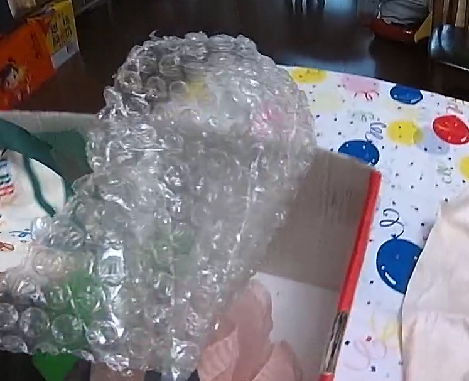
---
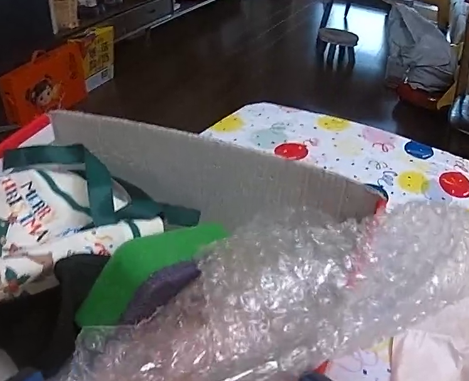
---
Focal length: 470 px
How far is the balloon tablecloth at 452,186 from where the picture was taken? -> 1.6 feet, roughly.
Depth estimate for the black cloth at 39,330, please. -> Roughly 0.9 feet.
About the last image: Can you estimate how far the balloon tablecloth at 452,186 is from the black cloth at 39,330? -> Around 1.5 feet, point to point.
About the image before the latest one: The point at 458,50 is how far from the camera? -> Around 4.4 feet.
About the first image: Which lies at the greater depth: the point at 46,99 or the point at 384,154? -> The point at 46,99 is more distant.
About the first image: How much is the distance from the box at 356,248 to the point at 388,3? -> That's roughly 7.6 feet.
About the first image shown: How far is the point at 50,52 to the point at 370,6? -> Close to 5.6 feet.
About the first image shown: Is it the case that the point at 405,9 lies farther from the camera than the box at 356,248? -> yes
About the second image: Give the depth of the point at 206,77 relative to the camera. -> Its depth is about 8.5 feet.
